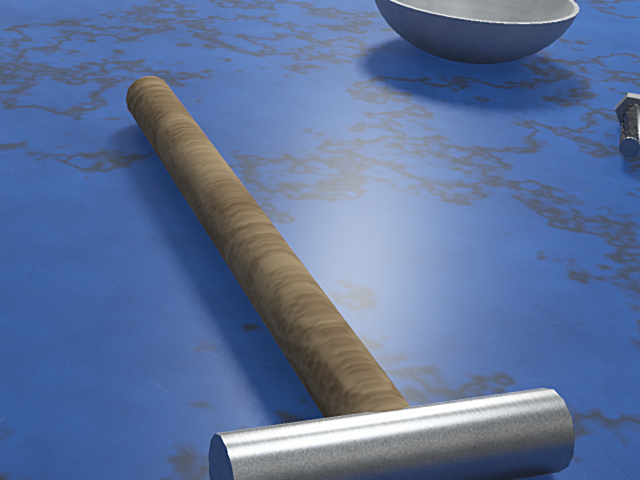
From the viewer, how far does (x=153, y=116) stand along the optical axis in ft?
1.892

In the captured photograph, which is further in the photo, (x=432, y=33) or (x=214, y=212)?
(x=432, y=33)

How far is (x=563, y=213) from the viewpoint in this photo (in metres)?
0.569

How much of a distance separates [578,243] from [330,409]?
21.1cm

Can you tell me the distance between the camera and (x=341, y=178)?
0.583 m

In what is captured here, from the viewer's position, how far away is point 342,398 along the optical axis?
1.201 feet

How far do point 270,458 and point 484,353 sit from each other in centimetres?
13.7

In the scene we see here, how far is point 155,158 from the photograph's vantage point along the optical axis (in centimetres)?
58.3

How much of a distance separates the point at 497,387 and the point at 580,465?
0.048 metres

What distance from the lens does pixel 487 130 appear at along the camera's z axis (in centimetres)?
66.8

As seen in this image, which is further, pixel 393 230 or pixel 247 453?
pixel 393 230

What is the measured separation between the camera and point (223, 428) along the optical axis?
381mm

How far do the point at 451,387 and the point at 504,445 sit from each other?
65 mm

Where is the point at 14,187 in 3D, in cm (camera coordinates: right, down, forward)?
(-14.0, -2.4, 53.6)

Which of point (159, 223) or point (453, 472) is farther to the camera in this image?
point (159, 223)

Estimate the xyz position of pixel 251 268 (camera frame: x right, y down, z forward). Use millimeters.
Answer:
(-26, 11, 442)

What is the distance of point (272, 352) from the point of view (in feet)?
1.400
